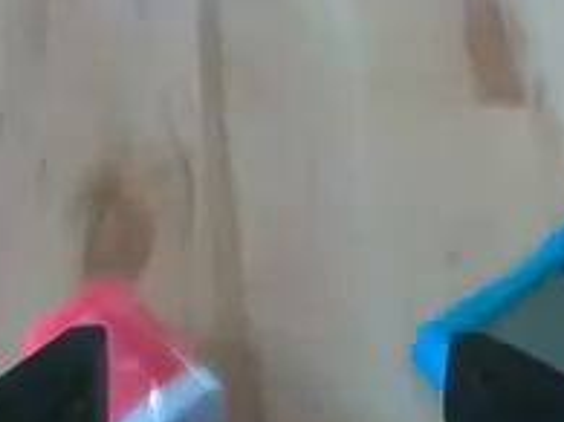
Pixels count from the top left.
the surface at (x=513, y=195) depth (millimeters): 247
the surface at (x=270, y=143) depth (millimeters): 250
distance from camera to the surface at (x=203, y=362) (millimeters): 218
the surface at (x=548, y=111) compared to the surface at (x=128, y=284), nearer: surface at (x=128, y=284)
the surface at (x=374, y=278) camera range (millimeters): 232
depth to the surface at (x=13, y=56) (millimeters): 259
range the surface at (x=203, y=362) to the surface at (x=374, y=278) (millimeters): 47
